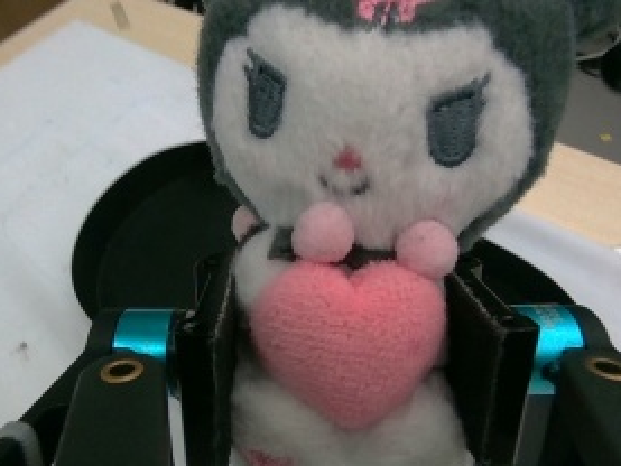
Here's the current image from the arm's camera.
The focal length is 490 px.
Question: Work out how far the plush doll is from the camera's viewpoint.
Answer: Looks like 6.9 cm.

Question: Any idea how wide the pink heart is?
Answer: Roughly 2.8 cm.

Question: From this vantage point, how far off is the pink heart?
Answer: Roughly 7.4 cm.

